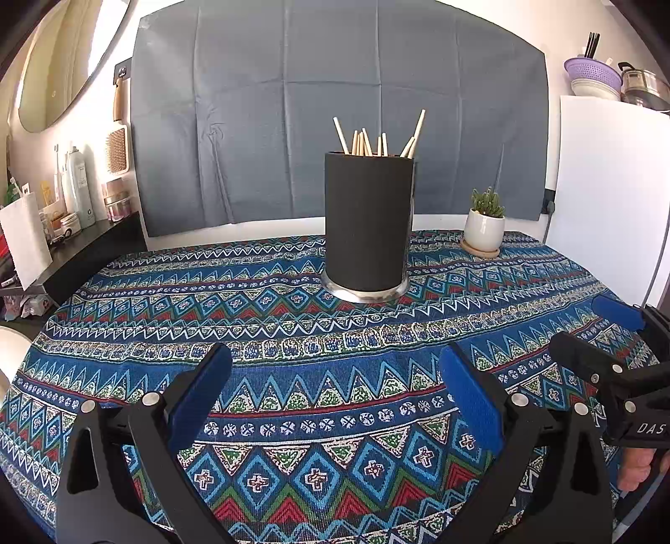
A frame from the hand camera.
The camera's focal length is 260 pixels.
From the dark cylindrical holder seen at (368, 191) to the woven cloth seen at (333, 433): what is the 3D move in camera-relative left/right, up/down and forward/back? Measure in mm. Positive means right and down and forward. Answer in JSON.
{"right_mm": -34, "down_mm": 191, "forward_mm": -90}

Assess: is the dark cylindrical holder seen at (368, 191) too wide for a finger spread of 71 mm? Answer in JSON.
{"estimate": true}

